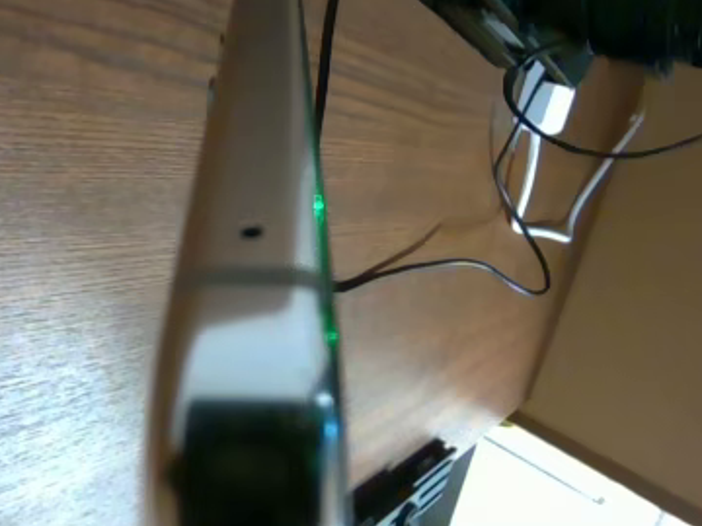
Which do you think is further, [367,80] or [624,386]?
[624,386]

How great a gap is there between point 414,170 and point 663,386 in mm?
636

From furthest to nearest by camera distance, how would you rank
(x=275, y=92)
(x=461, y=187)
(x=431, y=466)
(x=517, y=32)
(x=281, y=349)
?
(x=431, y=466)
(x=461, y=187)
(x=517, y=32)
(x=275, y=92)
(x=281, y=349)

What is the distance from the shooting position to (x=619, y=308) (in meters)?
0.909

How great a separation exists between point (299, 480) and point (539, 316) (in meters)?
0.815

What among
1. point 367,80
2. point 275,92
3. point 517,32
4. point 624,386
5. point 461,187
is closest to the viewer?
point 275,92

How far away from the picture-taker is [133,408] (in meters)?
0.276

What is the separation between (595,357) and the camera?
3.058 feet

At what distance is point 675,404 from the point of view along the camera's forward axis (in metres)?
0.882

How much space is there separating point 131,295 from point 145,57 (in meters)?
0.095

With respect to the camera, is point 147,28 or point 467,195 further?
point 467,195

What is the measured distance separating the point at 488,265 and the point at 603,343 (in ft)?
1.322

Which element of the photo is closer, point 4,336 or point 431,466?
point 4,336

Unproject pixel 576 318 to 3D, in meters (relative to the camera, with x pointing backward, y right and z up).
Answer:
(-0.941, 0.314, -0.078)

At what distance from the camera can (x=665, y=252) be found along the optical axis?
873 millimetres

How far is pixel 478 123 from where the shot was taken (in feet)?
1.567

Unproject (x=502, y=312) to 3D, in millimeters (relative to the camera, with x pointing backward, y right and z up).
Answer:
(-699, 157, -52)

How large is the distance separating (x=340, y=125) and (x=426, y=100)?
0.090m

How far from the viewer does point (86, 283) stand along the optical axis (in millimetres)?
231

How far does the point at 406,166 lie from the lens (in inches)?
16.11

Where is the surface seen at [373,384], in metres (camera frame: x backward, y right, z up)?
(-0.486, 0.015, -0.092)

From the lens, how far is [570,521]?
2.489 metres

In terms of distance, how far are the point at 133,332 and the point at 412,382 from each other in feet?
1.095
